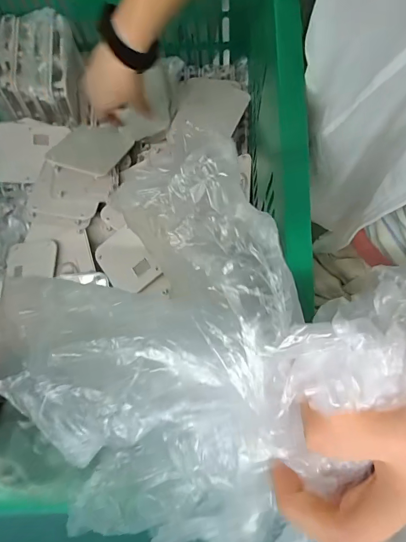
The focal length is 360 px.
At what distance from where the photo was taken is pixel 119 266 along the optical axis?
1.524 feet

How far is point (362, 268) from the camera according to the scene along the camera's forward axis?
426 mm

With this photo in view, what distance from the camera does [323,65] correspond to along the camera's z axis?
28.3 centimetres

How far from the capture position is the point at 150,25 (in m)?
0.38

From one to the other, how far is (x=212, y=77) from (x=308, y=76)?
435mm

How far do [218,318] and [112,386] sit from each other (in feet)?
0.19

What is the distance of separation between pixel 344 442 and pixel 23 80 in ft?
2.16

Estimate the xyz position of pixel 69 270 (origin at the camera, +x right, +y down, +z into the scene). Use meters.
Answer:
(-0.199, 0.003, 0.573)

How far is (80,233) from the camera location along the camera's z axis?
1.895ft

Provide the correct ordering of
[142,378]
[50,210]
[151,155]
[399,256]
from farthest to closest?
[151,155] → [50,210] → [399,256] → [142,378]

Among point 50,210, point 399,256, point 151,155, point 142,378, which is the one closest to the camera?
point 142,378

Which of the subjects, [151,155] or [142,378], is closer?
[142,378]

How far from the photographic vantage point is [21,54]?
602 millimetres

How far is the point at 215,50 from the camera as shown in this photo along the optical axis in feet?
2.20

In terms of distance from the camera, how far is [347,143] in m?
0.28

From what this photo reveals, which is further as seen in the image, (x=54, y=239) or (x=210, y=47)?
(x=210, y=47)

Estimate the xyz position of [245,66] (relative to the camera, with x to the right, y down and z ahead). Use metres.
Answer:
(0.081, -0.360, 0.657)

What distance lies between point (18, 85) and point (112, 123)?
7.01 inches

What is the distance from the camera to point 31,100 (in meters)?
0.62

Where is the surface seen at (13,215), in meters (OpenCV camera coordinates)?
(-0.310, -0.087, 0.638)

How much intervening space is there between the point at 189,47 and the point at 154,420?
0.68m

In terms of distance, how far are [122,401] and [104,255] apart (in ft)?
1.25
